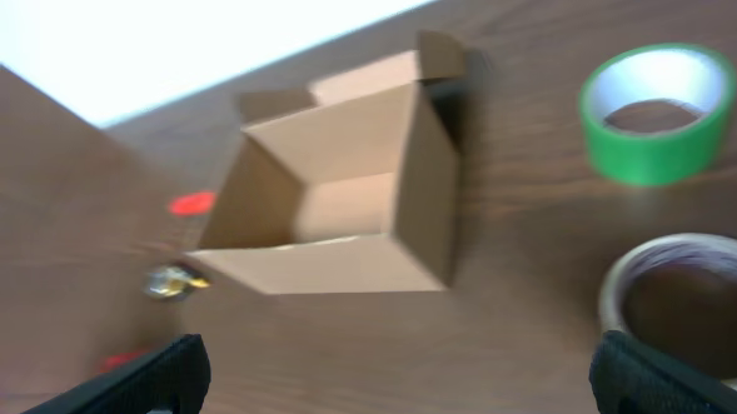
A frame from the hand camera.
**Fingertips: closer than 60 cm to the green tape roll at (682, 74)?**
yes

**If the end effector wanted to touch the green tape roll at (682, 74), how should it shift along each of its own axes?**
right by 20.7 cm, up by 4.3 cm, forward by 24.0 cm

